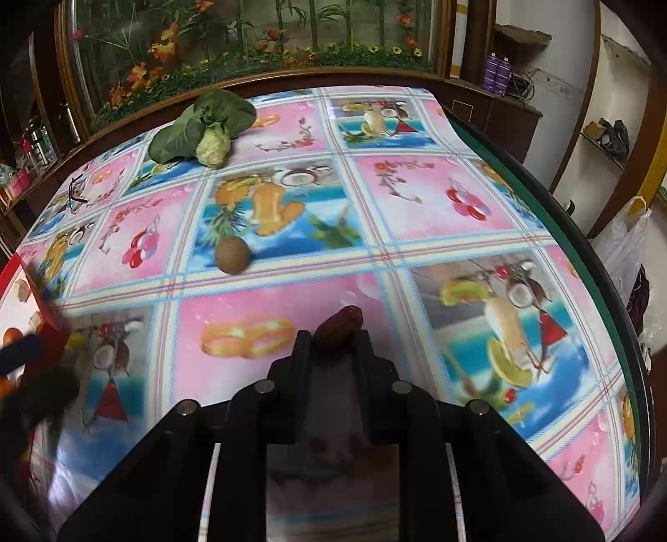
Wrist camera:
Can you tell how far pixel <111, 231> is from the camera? I'd say 183 millimeters.
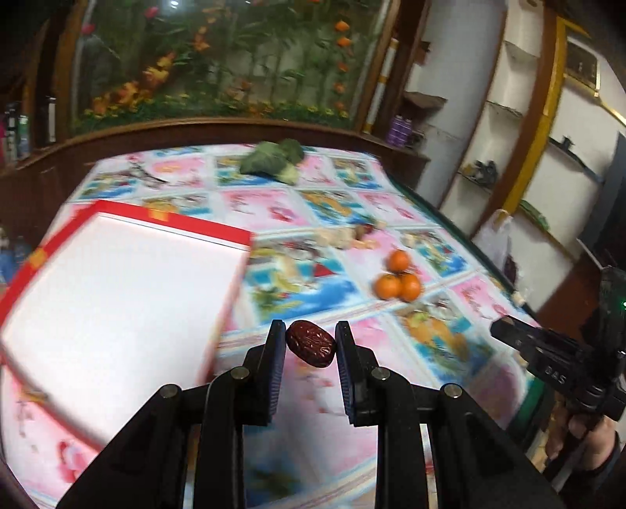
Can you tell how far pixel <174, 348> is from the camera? I'd say 160 millimeters.
